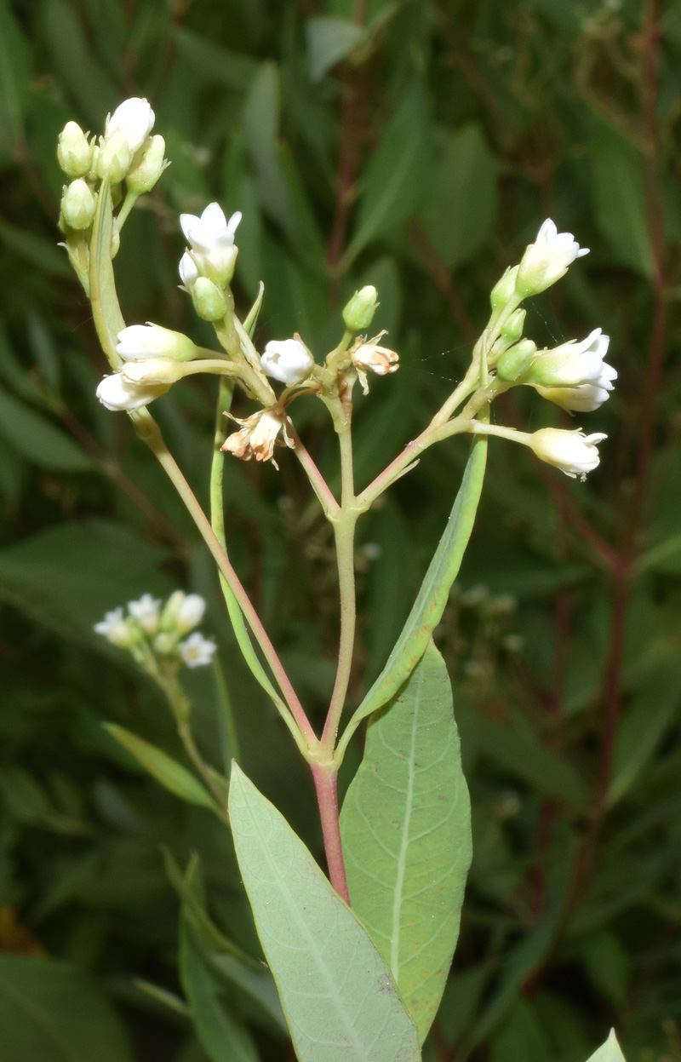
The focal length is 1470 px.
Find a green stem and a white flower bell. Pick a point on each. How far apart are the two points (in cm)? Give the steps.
Green stem: pixel (229, 575), depth ≈ 9.4 cm
White flower bell: pixel (546, 259), depth ≈ 10.0 cm
Offset across the image ≈ 3.0 cm
Depth offset = 10.0 - 9.4 = 0.6 cm
Distance = √(offset across the image² + depth offset²) = √(3.0² + 0.6²) = 3.1 cm
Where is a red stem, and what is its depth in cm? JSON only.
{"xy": [331, 826], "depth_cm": 9.1}
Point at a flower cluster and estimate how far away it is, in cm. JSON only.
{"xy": [160, 631], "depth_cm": 15.6}
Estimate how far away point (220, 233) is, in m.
0.10
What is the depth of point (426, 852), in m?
0.10
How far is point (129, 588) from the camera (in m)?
0.20
